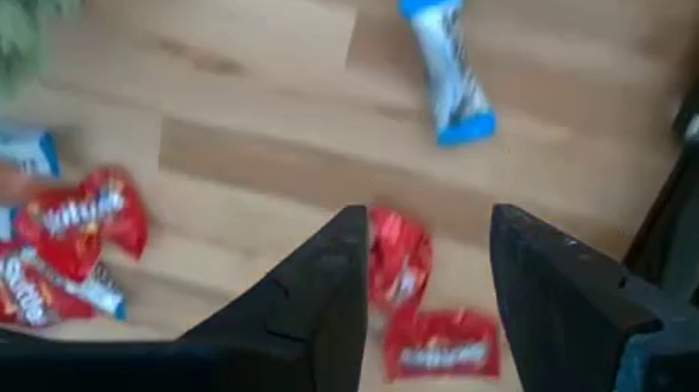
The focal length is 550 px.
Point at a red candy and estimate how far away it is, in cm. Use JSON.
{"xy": [88, 215], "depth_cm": 34.8}
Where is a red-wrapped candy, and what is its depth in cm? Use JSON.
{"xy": [399, 267], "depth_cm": 34.4}
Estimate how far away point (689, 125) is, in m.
0.285
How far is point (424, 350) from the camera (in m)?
0.392
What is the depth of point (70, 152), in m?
0.349
